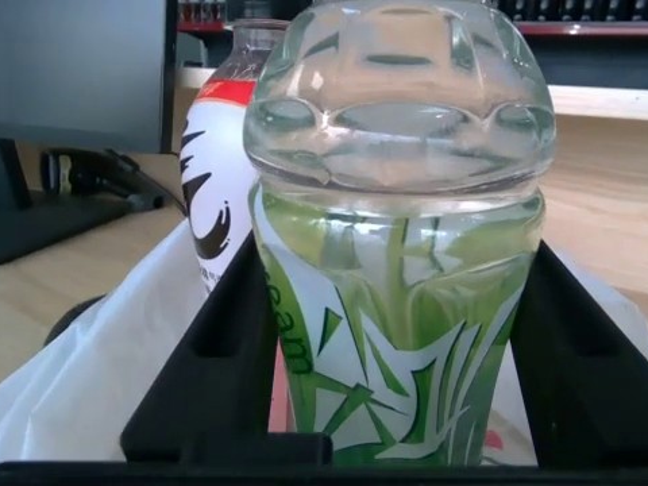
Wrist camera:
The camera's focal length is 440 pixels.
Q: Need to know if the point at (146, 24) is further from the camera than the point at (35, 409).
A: yep
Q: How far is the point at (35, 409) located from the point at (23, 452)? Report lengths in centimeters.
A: approx. 1.5 cm
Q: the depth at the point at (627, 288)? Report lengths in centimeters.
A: approx. 40.6 cm
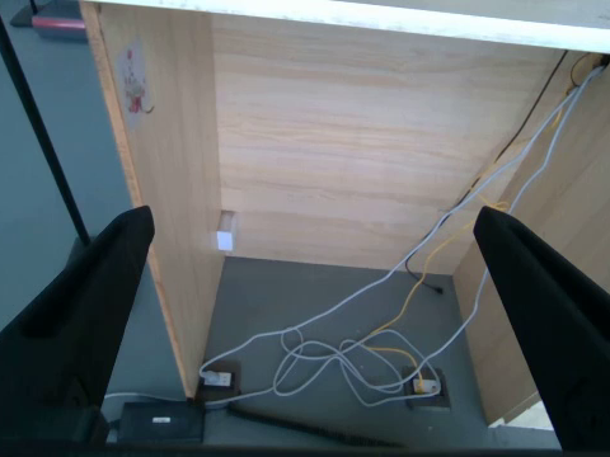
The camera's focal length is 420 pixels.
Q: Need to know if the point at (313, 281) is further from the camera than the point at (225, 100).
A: yep
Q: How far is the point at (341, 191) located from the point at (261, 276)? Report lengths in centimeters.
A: approx. 38.1 cm
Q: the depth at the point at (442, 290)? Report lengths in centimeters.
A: approx. 134.0 cm
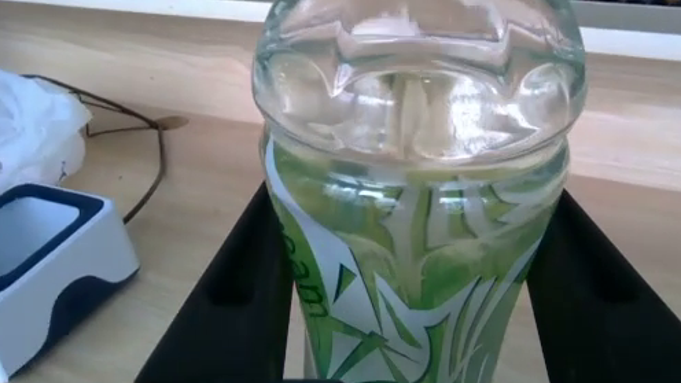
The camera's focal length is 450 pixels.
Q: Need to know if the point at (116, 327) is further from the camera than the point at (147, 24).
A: nope
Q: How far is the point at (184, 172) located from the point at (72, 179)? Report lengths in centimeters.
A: approx. 11.7 cm
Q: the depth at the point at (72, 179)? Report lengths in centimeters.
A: approx. 51.1 cm
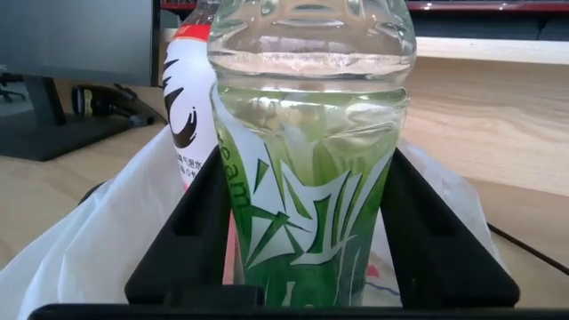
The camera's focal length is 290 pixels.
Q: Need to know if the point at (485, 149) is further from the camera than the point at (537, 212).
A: yep
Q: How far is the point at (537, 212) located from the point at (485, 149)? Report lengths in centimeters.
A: approx. 9.7 cm
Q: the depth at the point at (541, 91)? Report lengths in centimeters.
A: approx. 35.3 cm
